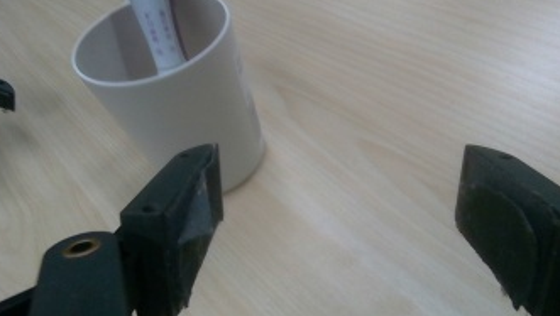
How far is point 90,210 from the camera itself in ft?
0.81

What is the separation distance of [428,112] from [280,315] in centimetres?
16.0

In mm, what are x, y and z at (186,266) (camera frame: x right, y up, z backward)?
(-18, -21, -76)

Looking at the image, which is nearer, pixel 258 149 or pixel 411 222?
pixel 411 222

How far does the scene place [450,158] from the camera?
21.9 cm

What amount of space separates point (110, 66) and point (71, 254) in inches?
6.16

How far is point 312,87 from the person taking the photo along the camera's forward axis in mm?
279

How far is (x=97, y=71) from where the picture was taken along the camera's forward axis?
0.614 ft

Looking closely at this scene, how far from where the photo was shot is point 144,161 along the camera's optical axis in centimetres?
26.4

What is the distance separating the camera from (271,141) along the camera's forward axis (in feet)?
0.83

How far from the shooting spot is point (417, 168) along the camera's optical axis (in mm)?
219

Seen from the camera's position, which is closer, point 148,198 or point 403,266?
point 148,198

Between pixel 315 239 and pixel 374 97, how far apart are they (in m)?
0.12

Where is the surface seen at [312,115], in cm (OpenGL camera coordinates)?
(2.3, 3.0, -26.1)

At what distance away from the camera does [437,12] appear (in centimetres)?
31.0

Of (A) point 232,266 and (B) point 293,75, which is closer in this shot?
(A) point 232,266

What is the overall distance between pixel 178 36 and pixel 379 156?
13.6 cm
